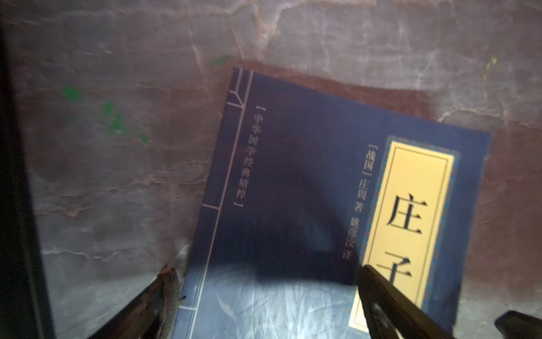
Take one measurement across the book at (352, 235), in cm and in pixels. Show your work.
Actual size ≈ 14.2 cm
Edge pixels: (203, 202), (464, 260)
Apparent size = √((464 - 203)² + (260 - 202)²) = 267 px
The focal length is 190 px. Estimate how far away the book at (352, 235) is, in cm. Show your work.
Depth = focal length × actual size / apparent size = 190 × 14.2 / 267 = 10.1 cm
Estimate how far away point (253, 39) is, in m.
0.105
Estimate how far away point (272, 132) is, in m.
0.106
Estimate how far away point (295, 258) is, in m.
0.103
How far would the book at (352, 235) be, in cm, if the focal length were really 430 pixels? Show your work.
Depth = focal length × actual size / apparent size = 430 × 14.2 / 267 = 22.9 cm
